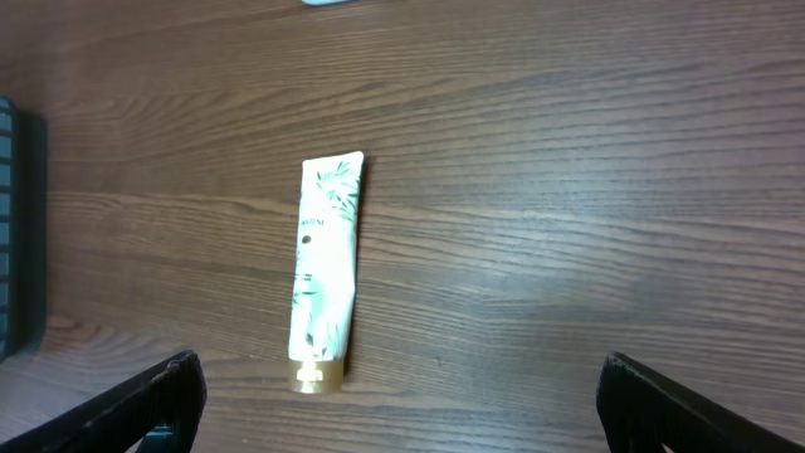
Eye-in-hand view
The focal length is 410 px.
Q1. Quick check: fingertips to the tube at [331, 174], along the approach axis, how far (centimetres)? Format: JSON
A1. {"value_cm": 29.2}

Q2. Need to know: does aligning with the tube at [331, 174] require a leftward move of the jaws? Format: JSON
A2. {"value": true}

